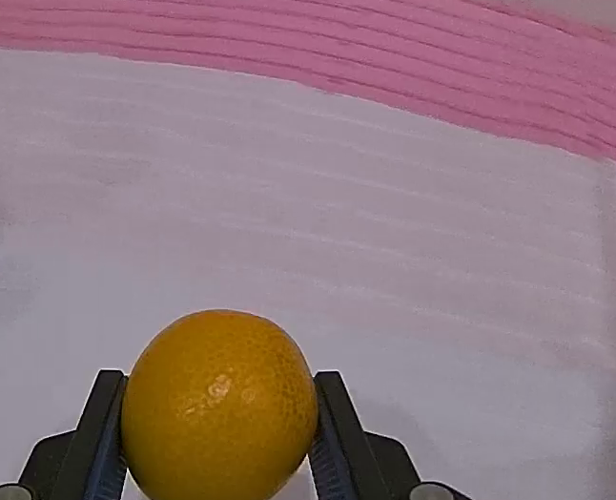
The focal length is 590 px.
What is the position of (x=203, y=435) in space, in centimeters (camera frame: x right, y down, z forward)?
(-1.6, 3.0, 9.0)

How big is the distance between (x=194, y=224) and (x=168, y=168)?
36mm

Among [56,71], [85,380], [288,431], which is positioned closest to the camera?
[288,431]

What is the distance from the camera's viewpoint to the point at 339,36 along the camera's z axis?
332mm

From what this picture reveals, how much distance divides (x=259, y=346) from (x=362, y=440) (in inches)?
0.94

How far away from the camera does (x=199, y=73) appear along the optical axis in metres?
0.303

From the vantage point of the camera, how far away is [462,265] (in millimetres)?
231

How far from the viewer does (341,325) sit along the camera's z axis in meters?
0.210

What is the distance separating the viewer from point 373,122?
0.931ft

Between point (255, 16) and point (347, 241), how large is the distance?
0.183m

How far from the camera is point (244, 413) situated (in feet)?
0.304

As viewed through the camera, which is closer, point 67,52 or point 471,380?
point 471,380

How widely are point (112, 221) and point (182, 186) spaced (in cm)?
3.4

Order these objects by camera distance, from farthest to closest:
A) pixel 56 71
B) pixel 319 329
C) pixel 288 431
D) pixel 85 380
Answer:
1. pixel 56 71
2. pixel 319 329
3. pixel 85 380
4. pixel 288 431

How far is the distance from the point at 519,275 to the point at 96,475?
19.1 cm

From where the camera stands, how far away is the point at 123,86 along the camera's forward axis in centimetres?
29.4

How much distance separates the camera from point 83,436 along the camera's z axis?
0.287 feet

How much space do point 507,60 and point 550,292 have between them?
0.168 metres

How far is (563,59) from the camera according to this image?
33.6 cm

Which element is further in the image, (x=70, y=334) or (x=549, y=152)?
(x=549, y=152)

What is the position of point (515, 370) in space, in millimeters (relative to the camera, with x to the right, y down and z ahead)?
(77, 43, 202)

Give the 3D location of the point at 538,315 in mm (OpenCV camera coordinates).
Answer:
(91, 25, 217)

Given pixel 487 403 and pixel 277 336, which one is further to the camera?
pixel 487 403
